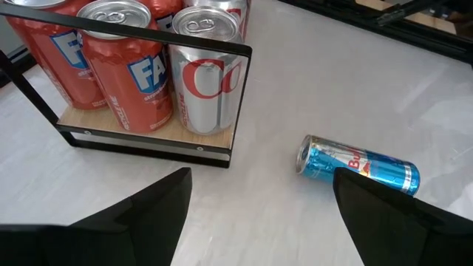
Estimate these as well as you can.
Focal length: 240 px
(1) If x were measured leftward from the right edge, which of the light wood board @ (97, 119) and the image centre would have the higher x, the object or the centre?
a. the object b. the centre
Solution: a
(2) In top-left-origin pixel coordinates, would checking whether the y of the silver can @ (208, 70) is below the y of the blue can @ (324, 155) numerically return true?
a. no b. yes
Solution: b
(3) Which direction should the blue can @ (324, 155) be nudged, right or left, to bring it sideways toward the red can @ (49, 39) in the picture?
a. right b. left
Solution: b
(4) If the wrist camera were aimed at the red can @ (49, 39), which way should it pan to aim at the blue can @ (324, 155), right or left?
a. right b. left
Solution: a
(5) Viewing this photo on a small screen that starts at the top and scrolls down, which of the blue can @ (324, 155) or the silver can @ (208, 70) comes into view first?
a. the silver can b. the blue can
Solution: a
